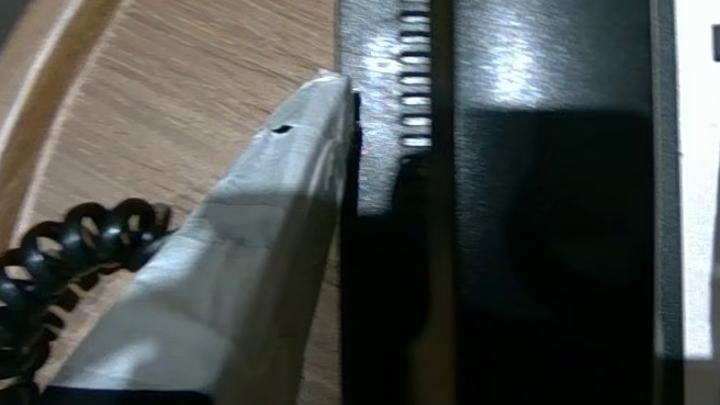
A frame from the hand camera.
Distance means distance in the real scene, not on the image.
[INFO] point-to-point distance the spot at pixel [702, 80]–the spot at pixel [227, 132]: 120 millimeters
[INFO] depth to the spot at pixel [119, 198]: 196 millimeters
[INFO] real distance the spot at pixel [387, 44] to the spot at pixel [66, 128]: 101 millimeters
